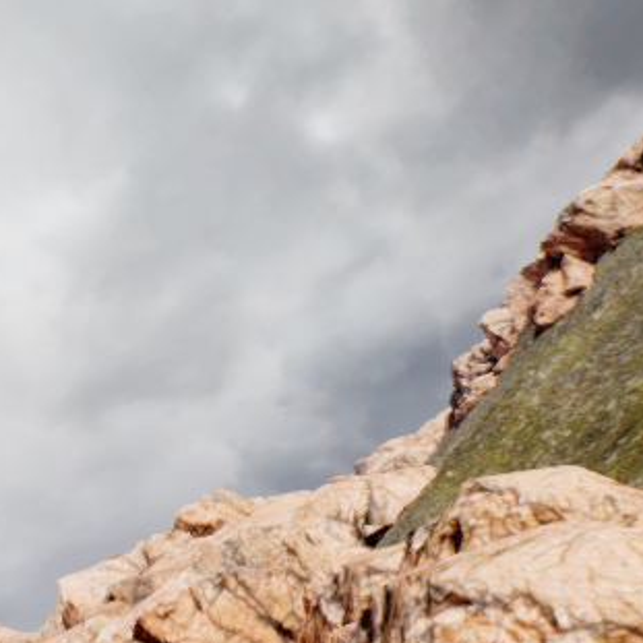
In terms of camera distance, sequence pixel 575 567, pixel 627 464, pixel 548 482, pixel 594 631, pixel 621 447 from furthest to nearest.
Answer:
pixel 621 447, pixel 627 464, pixel 548 482, pixel 575 567, pixel 594 631

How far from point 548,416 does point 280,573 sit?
33.2 metres

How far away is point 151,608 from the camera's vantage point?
62.5 meters

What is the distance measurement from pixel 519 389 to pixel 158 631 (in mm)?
51473

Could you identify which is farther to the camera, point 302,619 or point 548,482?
point 302,619

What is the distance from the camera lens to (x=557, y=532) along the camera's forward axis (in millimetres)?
18142

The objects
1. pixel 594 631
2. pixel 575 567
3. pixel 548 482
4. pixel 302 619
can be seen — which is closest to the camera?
pixel 594 631

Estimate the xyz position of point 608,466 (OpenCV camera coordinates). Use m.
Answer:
(18.76, 10.34, 48.56)

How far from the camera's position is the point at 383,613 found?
20.6m

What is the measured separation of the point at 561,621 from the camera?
1488 centimetres

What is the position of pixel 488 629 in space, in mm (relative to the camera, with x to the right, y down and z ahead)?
(3817, 7323, 15676)

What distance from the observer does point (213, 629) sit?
61525 millimetres

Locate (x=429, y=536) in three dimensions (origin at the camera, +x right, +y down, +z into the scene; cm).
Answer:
(510, 1090, 3331)

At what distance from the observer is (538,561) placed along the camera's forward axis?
16901mm

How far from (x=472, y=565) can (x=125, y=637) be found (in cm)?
5907

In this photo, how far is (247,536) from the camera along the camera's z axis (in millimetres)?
70354

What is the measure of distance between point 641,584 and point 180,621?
57496 millimetres

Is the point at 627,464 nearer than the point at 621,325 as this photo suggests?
Yes

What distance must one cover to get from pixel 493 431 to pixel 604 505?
2144 inches

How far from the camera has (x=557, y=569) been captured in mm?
16367

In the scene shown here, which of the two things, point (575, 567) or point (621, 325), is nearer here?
point (575, 567)

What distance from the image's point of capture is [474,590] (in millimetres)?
16677

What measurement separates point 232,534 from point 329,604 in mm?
25737
